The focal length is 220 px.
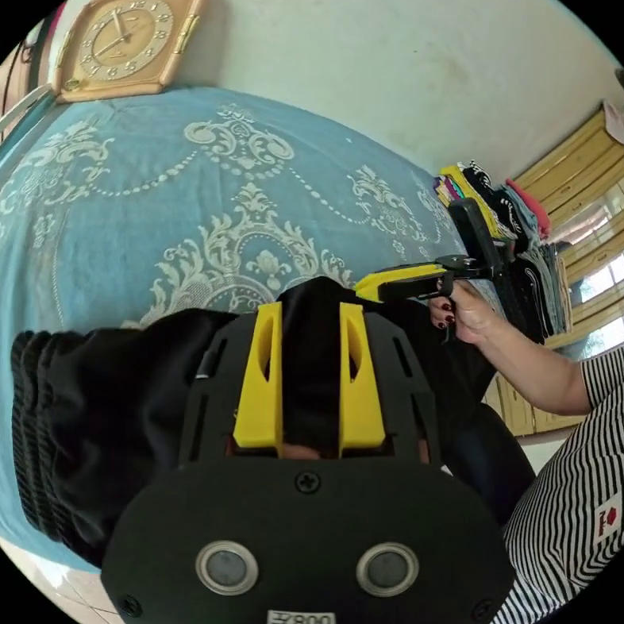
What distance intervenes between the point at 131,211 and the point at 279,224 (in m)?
0.221

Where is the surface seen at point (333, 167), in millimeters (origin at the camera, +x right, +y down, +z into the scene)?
(52, -354, 479)

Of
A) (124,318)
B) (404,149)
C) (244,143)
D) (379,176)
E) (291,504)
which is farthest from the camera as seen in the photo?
(404,149)

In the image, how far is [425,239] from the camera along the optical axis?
57.0 centimetres

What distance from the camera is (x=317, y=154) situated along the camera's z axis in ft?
1.546

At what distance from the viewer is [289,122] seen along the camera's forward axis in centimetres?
48.5

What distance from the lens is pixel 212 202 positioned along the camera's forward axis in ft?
0.943

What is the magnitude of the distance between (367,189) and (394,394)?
0.570m

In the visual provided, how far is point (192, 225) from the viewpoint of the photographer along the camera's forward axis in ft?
0.855

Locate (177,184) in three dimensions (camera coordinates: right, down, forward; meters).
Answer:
(-0.204, -0.194, 0.270)

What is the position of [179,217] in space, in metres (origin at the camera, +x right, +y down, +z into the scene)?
(-0.178, -0.128, 0.255)

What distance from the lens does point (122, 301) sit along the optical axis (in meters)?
0.188

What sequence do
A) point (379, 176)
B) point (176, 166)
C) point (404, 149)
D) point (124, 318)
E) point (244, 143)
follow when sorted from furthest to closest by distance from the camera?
1. point (404, 149)
2. point (379, 176)
3. point (244, 143)
4. point (176, 166)
5. point (124, 318)

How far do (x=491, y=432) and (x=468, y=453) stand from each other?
0.067m

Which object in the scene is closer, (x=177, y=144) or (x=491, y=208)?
(x=177, y=144)

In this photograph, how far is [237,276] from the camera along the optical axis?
0.265 m

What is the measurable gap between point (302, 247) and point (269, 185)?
141mm

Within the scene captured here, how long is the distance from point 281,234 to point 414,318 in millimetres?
258

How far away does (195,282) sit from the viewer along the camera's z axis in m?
0.237

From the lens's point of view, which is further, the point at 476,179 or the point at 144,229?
the point at 476,179

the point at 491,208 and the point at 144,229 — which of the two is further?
the point at 491,208

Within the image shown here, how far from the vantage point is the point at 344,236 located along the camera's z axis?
39.3 centimetres
